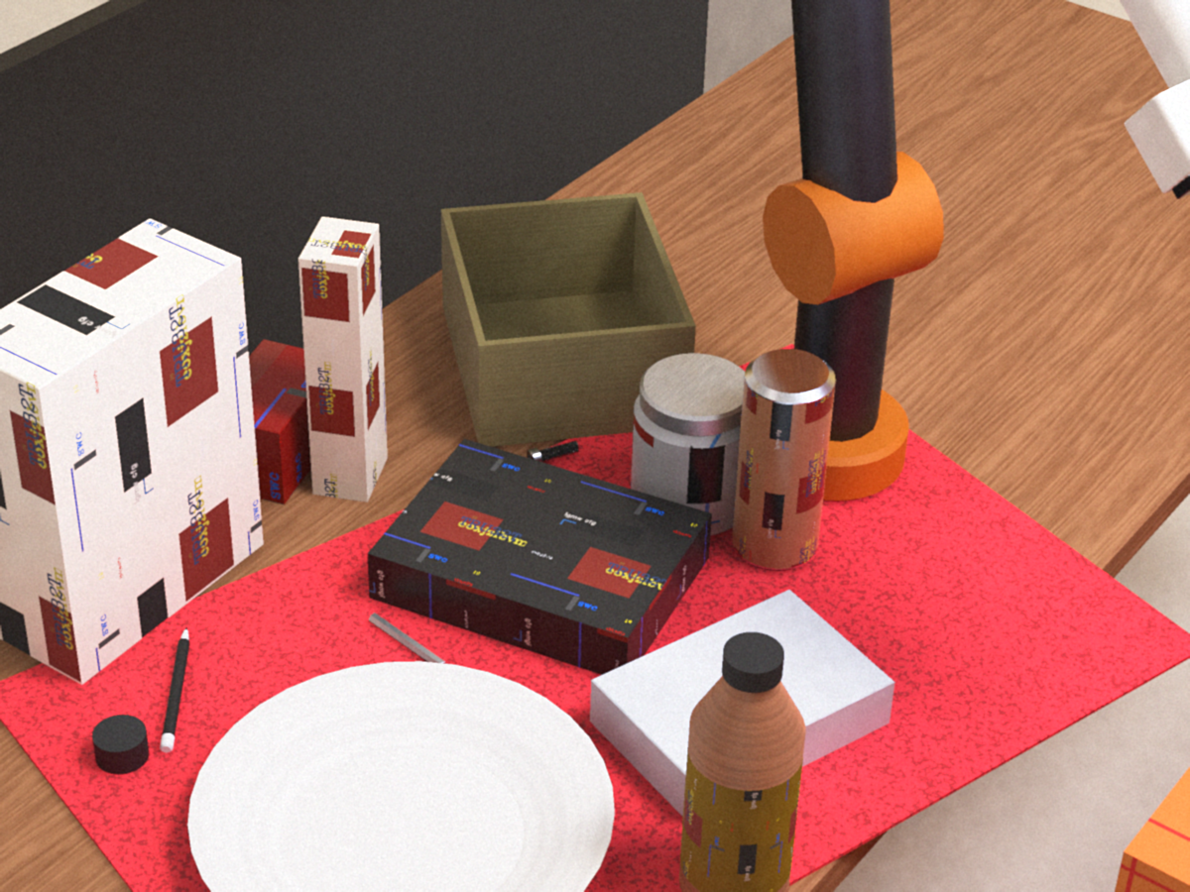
**For the can at (782, 458) and the bottle at (743, 775), whose distance to the camera is larger?**
That would be the can.

**For the point at (349, 498) and the point at (271, 749), whose distance to the camera is larger?**
That would be the point at (349, 498).

**For the point at (896, 317) and the jar at (689, 434), whose distance to the camera is larger?**
That would be the point at (896, 317).

**For the point at (544, 875) and the point at (607, 397), whose distance to the camera is larger?**
That would be the point at (607, 397).

**What's the depth of the pen at (175, 693) in this frame?**
Roughly 1.35 m from the viewpoint.

**So how far away from us is the point at (221, 779) in this picture?**
About 1.28 m from the camera.

**How far does the camera sit from the point at (137, 614)?**
Approximately 1.38 m.

